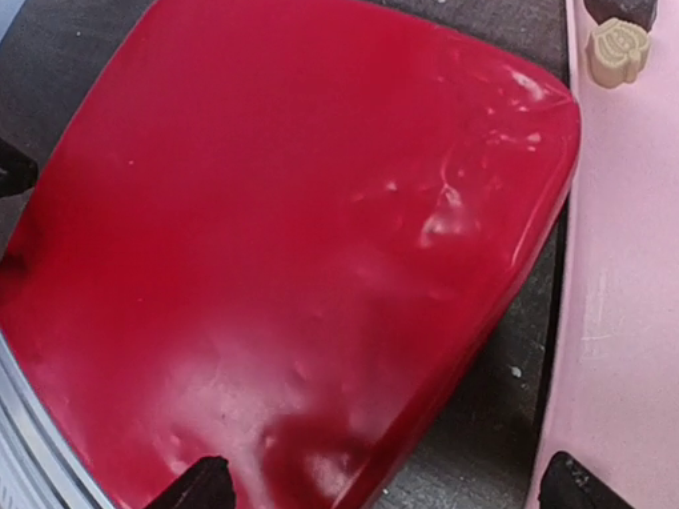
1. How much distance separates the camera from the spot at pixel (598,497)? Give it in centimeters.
approx. 6.5 centimeters
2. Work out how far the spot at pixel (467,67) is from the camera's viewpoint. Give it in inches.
approx. 4.2 inches
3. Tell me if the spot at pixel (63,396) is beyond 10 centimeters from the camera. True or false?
true
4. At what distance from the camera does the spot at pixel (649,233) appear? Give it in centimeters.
approx. 13.6 centimeters
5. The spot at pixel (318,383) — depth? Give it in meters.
approx. 0.107 meters
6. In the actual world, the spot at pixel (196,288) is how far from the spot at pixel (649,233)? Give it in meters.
approx. 0.154 meters
